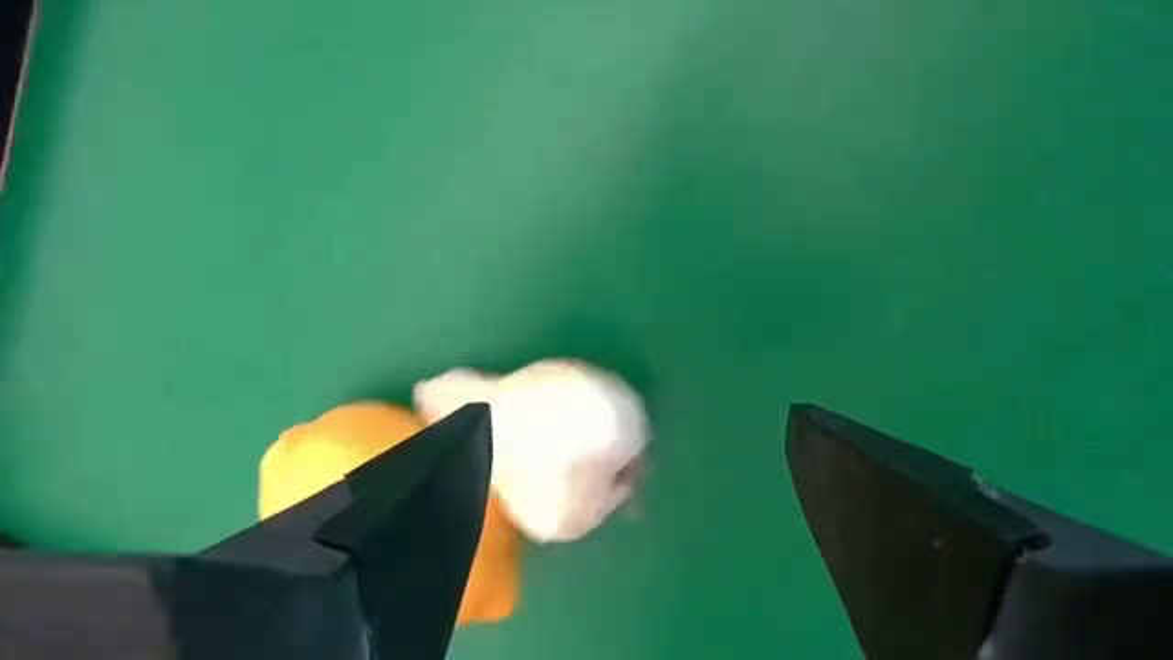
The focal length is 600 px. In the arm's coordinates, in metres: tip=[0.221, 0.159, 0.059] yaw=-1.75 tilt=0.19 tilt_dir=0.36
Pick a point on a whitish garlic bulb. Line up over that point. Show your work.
Whitish garlic bulb: pixel (548, 450)
Going straight down, the gripper lands at: (649, 359)
Gap right in the image ≈ -0.024 m
Gap up in the image ≈ -0.014 m
Image right, in the arm's axes = (cos(yaw), sin(yaw)) = (cos(-1.75), sin(-1.75)) = (-0.178, -0.984)
Image up, in the arm's axes = (-sin(yaw), cos(yaw)) = (0.984, -0.178)
Move = gap right × image right + gap up × image up = -0.024 × (-0.178, -0.984) + (-0.014) × (0.984, -0.178) = (-0.010, 0.026) m
New position = tip + move = (0.221, 0.159) + (-0.010, 0.026) = (0.211, 0.185) m
Distance to move = √((-0.010)² + 0.026²) = 0.028 m
Lined up already (within 0.02 m)? 0.028 ≥ 0.02, so no
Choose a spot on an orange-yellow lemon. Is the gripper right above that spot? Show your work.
Orange-yellow lemon: pixel (319, 459)
Going straight down, the gripper lands at: (649, 359)
Gap right in the image ≈ -0.083 m
Gap up in the image ≈ -0.019 m
Image right, in the arm's axes = (cos(yaw), sin(yaw)) = (cos(-1.75), sin(-1.75)) = (-0.178, -0.984)
Image up, in the arm's axes = (-sin(yaw), cos(yaw)) = (0.984, -0.178)
Move = gap right × image right + gap up × image up = -0.083 × (-0.178, -0.984) + (-0.019) × (0.984, -0.178) = (-0.004, 0.085) m
New position = tip + move = (0.221, 0.159) + (-0.004, 0.085) = (0.217, 0.244) m
Distance to move = √((-0.004)² + 0.085²) = 0.085 m
Lined up (within 0.02 m)? 0.085 ≥ 0.02, so no
